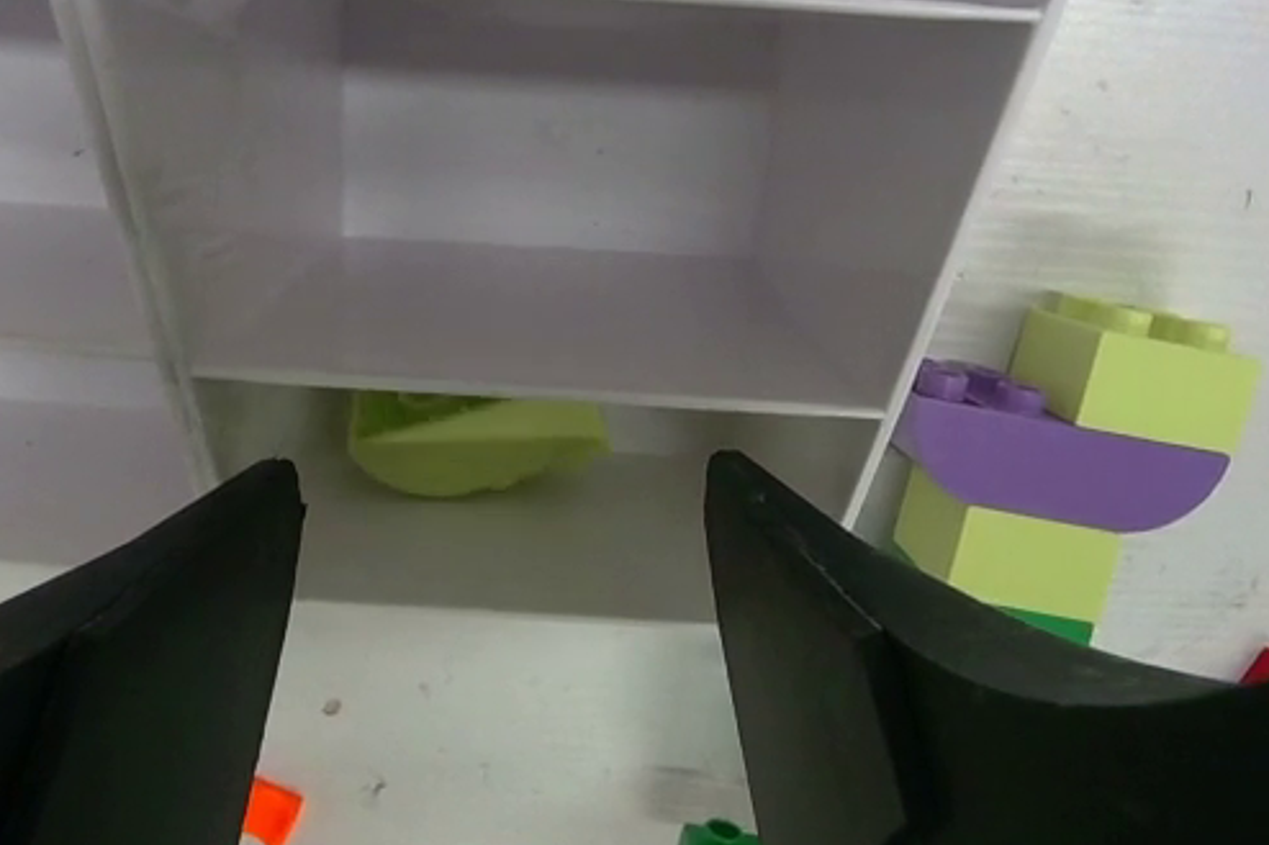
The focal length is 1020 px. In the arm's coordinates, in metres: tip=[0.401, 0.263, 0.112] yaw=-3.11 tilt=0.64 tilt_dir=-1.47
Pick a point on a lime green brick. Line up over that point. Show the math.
Lime green brick: pixel (1116, 371)
Going straight down, the gripper lands at: (515, 419)
Offset right in the image ≈ 0.113 m
Offset up in the image ≈ 0.002 m
Image right, in the arm's axes = (cos(yaw), sin(yaw)) = (cos(-3.11), sin(-3.11)) = (-1.000, -0.032)
Image up, in the arm's axes = (-sin(yaw), cos(yaw)) = (0.032, -1.000)
Move = offset right × image right + offset up × image up = 0.113 × (-1.000, -0.032) + 0.002 × (0.032, -1.000) = (-0.113, -0.006) m
Target = tip + move = (0.401, 0.263) + (-0.113, -0.006) = (0.288, 0.257) m
Distance to move = √((-0.113)² + (-0.006)²) = 0.113 m
Lined up before moving (within 0.02 m)? 0.113 ≥ 0.02, so no
